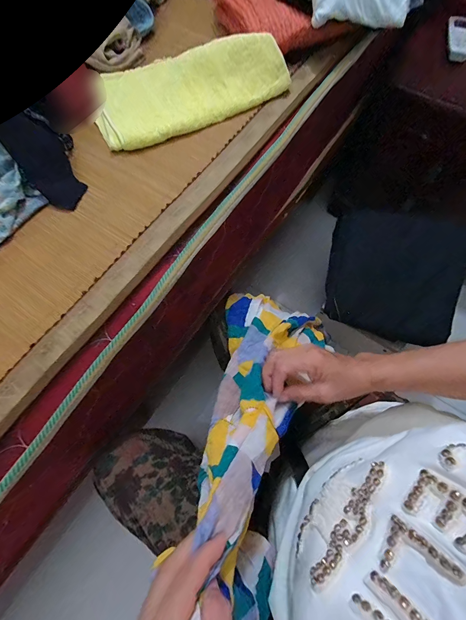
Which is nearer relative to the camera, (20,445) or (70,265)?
(20,445)

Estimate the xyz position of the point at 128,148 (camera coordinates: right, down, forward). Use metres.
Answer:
(-0.179, -0.279, 0.493)

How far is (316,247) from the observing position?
105.6cm

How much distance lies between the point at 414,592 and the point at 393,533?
3.2 cm

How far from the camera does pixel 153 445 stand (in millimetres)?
464

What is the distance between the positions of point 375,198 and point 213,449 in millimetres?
1029

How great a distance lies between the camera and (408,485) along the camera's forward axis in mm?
226

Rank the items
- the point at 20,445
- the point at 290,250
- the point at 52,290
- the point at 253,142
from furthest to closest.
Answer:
the point at 290,250 > the point at 253,142 > the point at 52,290 > the point at 20,445

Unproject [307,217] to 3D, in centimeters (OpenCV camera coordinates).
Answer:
(26.5, -32.8, 101.4)

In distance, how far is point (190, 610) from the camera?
188 millimetres

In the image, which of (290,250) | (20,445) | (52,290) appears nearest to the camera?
(20,445)

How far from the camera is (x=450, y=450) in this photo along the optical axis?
0.217 meters

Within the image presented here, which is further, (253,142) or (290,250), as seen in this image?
(290,250)

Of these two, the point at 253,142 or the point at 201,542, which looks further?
the point at 253,142

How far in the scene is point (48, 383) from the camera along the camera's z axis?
356 millimetres

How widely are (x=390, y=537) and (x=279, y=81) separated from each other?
0.650 meters

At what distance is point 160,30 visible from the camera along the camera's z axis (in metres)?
0.635

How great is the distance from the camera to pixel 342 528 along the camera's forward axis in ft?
0.816

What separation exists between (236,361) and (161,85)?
52.5 cm

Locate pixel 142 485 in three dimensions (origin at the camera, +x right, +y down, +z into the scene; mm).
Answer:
(-131, 255, 416)

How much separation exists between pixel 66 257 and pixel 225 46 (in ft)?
1.523

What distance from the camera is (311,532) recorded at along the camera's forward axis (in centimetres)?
27.0

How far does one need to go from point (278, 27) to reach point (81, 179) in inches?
17.93
